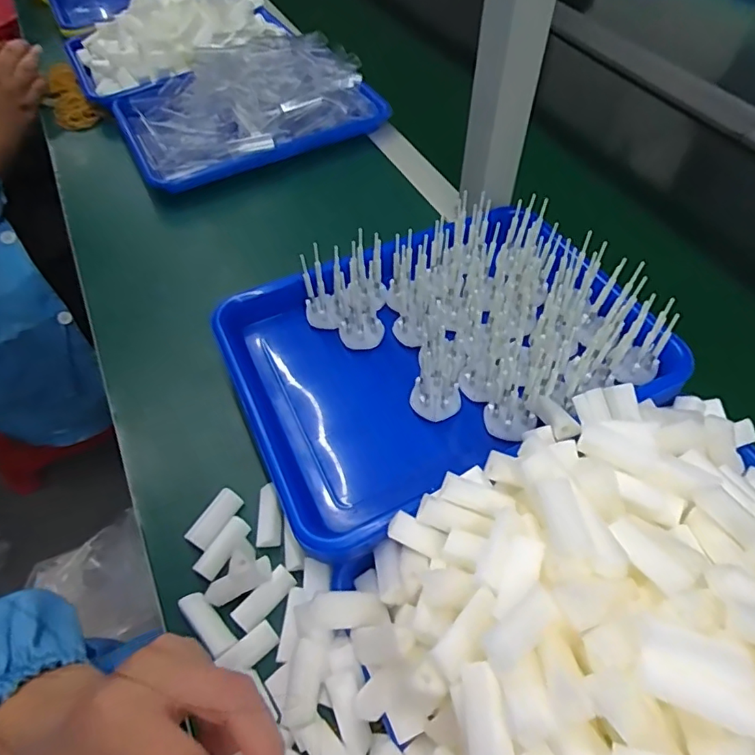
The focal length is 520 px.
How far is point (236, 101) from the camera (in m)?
0.640
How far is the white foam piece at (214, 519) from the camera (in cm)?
39.0
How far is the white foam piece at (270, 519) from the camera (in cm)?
39.1
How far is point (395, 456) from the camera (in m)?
0.391
